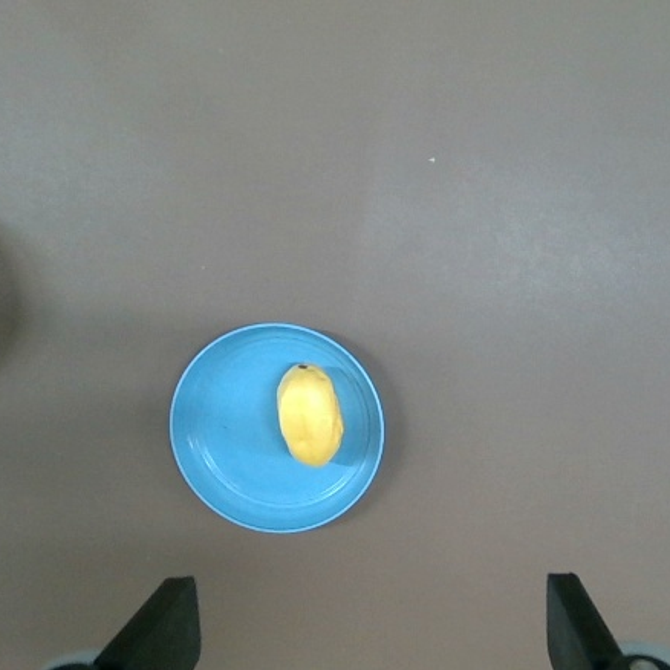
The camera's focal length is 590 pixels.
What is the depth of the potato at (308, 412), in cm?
51.1
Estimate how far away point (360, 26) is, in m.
0.51
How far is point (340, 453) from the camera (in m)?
0.56
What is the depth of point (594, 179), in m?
0.53
